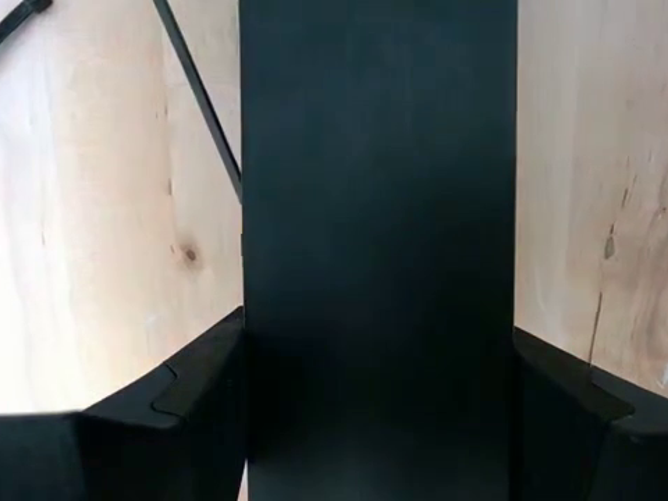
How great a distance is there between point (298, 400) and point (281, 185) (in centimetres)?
4.1

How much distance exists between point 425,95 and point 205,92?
0.315 ft

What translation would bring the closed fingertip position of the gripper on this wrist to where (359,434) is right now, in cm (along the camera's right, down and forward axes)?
(-0.4, 1.5, -2.4)

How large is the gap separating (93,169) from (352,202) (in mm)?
120

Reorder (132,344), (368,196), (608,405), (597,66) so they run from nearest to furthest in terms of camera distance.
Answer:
(608,405) < (368,196) < (597,66) < (132,344)

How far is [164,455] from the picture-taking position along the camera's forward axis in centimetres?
5.1

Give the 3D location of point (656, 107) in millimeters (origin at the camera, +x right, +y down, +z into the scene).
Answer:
(98, -44, 138)

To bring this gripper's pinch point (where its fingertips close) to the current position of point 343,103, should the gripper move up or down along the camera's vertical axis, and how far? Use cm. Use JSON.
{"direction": "up", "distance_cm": 4.8}

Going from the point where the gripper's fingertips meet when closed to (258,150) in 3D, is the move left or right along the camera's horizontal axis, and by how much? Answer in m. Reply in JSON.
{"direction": "left", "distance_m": 0.023}

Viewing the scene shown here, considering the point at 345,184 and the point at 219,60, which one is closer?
the point at 345,184

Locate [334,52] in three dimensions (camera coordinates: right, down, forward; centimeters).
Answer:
(0.0, -3.8, 8.6)

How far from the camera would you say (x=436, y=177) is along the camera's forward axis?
83mm

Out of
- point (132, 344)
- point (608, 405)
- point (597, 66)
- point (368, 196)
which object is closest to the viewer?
point (608, 405)

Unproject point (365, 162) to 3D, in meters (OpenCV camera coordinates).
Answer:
(0.006, -0.016, 0.083)

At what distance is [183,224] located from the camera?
0.161 m

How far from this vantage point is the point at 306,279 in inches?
3.40

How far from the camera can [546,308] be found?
5.94 inches

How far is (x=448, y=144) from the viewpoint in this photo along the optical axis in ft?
0.270

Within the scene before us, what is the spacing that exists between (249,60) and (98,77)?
98 mm

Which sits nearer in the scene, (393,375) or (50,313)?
(393,375)

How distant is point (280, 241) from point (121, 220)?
102 mm

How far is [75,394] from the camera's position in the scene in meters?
0.176

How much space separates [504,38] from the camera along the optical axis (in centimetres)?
8.1

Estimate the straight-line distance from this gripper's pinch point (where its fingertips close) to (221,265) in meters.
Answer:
0.073

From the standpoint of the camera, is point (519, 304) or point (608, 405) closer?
point (608, 405)

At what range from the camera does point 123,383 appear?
173 mm

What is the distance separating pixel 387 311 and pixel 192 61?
0.116m
